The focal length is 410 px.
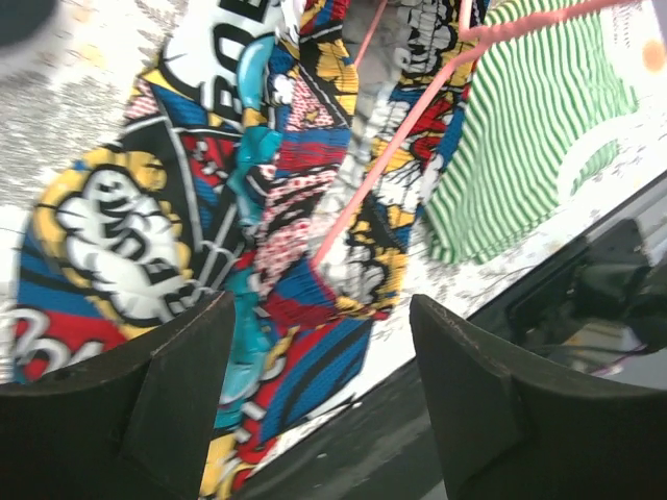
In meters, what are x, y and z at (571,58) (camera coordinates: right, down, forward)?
(0.239, -0.189, 0.392)

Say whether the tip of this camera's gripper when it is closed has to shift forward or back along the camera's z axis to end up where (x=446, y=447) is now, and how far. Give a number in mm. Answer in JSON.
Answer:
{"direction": "back", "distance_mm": 46}

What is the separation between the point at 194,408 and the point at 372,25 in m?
0.28

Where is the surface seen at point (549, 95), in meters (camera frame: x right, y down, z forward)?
(0.216, -0.153, 0.389)

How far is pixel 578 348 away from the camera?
1.409 ft

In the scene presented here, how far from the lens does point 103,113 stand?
27.4cm

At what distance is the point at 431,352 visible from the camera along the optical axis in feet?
0.39

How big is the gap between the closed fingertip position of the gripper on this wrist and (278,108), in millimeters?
147

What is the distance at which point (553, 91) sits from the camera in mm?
390

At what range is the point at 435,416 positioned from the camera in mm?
115

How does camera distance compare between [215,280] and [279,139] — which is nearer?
[279,139]

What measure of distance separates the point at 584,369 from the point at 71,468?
19.74 inches

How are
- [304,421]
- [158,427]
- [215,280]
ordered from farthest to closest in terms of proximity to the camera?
[304,421] → [215,280] → [158,427]

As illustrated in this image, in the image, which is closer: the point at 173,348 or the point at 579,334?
the point at 173,348

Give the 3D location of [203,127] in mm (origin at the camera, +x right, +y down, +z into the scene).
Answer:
(-84, -87, 281)

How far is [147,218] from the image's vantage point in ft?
0.88

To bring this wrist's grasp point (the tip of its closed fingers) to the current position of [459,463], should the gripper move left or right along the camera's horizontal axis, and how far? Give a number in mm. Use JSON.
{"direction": "right", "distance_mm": 32}

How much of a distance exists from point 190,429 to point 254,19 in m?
0.29

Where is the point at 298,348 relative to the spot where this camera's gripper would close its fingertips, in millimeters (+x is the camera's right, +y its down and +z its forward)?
(-18, 52, 152)

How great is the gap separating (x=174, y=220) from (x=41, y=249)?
0.275 feet

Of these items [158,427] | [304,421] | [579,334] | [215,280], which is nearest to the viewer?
[158,427]

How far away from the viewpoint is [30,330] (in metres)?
0.26

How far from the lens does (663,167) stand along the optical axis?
46.6cm

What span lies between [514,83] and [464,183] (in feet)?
0.37

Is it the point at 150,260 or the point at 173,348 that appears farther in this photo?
the point at 150,260

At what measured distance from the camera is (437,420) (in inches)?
4.41

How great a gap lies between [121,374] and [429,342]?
0.270ft
